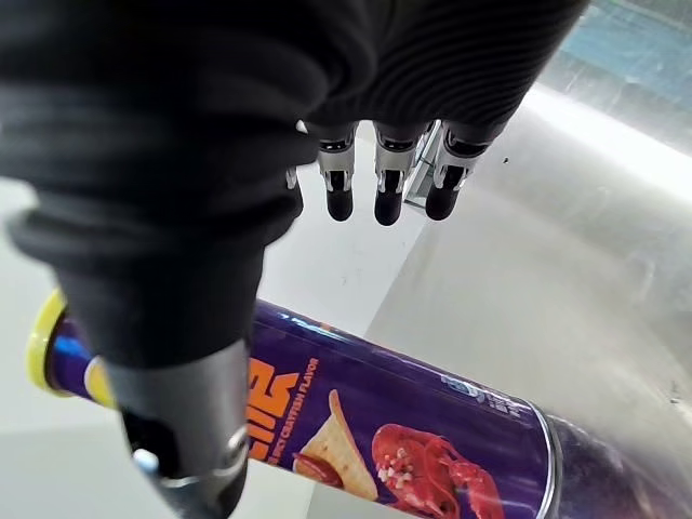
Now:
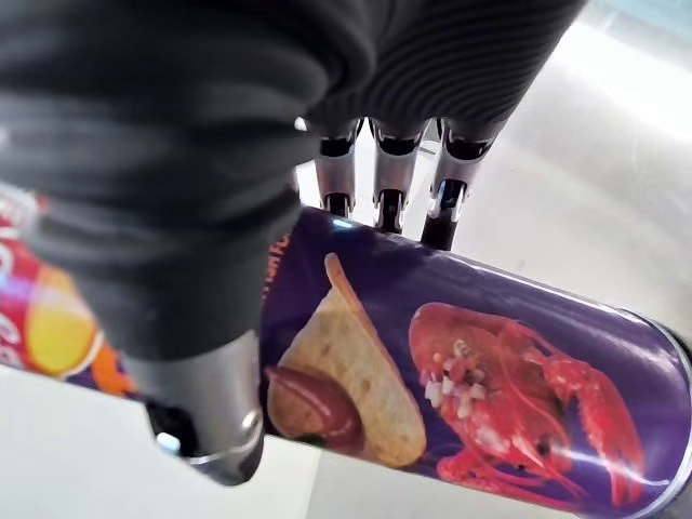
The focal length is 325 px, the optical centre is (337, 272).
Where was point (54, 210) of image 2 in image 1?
on the gripper
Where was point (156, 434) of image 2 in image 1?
on the gripper
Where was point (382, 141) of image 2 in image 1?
on the gripper
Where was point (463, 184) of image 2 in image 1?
on the gripper
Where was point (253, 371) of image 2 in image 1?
on the gripper
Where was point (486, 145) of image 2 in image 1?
on the gripper
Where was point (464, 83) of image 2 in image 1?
on the gripper
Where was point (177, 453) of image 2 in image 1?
on the gripper
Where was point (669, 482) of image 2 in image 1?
out of view
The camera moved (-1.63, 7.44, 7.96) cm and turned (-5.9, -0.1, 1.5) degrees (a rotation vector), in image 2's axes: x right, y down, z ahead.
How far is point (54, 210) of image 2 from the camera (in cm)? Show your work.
In image 1: it moves with the camera, so can't triangulate
Estimated depth ≈ 4.8 cm
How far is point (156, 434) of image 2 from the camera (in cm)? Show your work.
In image 1: it moves with the camera, so can't triangulate
Estimated depth ≈ 7.1 cm
